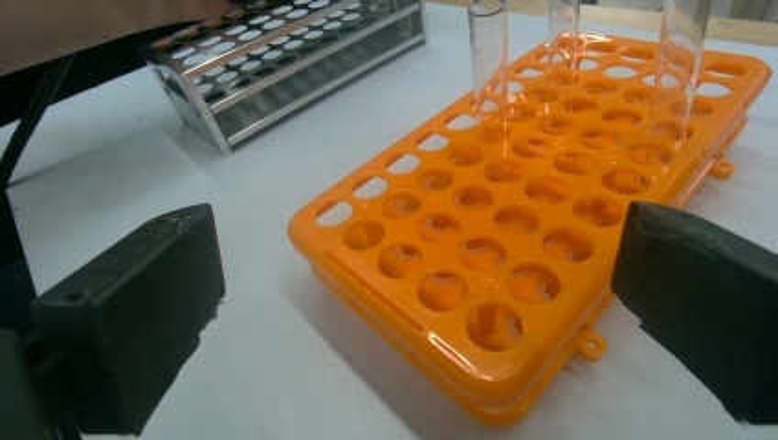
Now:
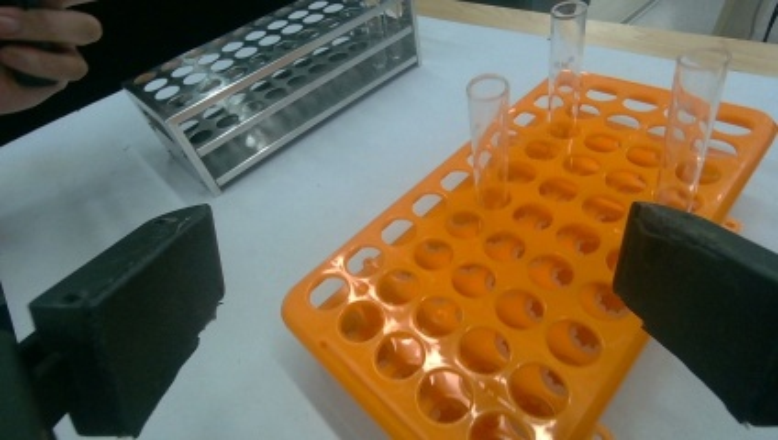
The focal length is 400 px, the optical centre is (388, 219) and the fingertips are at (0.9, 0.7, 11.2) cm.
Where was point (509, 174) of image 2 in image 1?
[509, 115]
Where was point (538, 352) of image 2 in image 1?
[534, 252]
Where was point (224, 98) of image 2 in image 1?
[238, 58]
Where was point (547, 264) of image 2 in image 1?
[544, 185]
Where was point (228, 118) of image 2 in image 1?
[239, 82]
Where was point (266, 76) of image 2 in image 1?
[279, 41]
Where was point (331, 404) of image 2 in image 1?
[331, 326]
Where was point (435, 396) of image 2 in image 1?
[434, 295]
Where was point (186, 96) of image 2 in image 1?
[201, 54]
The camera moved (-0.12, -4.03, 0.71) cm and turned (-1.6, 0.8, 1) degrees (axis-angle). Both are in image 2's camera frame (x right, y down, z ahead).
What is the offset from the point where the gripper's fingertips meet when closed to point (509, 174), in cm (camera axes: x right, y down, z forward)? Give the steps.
Match in image 1: (509, 115)
Lens distortion: small
With the camera's turn undone = (509, 115) rotated by (1.6, -0.8, -1) degrees = (502, 101)
Disparity in y = 101 - 174 = -73 px
Pixels from centre = 101 - 219 = -118 px
Depth = (focal length * move down - pixels from centre * move ahead) / disparity = (400 * (-4.03) - (-118) * 0.71) / (-73) = (-1612 - (-83.78)) / (-73) = -1528.22 / (-73) = 20.9 cm
Right of the camera = (x - centre x) * depth / focal length = (509 - 388) * 20.9 / 400 = 6.3 cm
Down from the camera = (y - centre y) * depth / focal length = (174 - 219) * 20.9 / 400 = -2.4 cm
Offset = (right, down, depth) - fingertips = (6.3, -2.4, 20.9) - (0.9, 0.7, 11.2) = (5.4, -3.1, 9.7) cm
Would the fingertips close on that exact spot? no
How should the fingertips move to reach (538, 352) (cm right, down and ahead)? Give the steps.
Match in image 1: (534, 252)
Lens distortion: small
With the camera's turn undone = (534, 252) rotated by (1.6, -0.8, -1) degrees = (528, 238)
Disparity in y = 238 - 352 = -114 px
Pixels from centre = 238 - 219 = 19 px
Depth = (focal length * move down - pixels from centre * move ahead) / disparity = (400 * (-4.03) - 19 * 0.71) / (-114) = (-1612 - 13.49) / (-114) = -1625.49 / (-114) = 14.3 cm
Right of the camera = (x - centre x) * depth / focal length = (538 - 388) * 14.3 / 400 = 5.4 cm
Down from the camera = (y - centre y) * depth / focal length = (352 - 219) * 14.3 / 400 = 4.8 cm
Offset = (right, down, depth) - fingertips = (5.4, 4.8, 14.3) - (0.9, 0.7, 11.2) = (4.5, 4.1, 3.1) cm
Would the fingertips close on that exact spot? no
